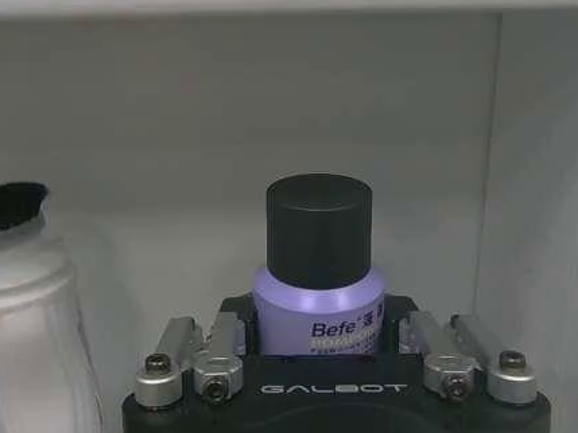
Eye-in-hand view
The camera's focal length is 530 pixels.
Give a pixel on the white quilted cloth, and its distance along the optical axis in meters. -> I can't answer that: there isn't a white quilted cloth in the photo.
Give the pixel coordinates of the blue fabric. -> I'd need a view that shows the blue fabric, and this one doesn't.
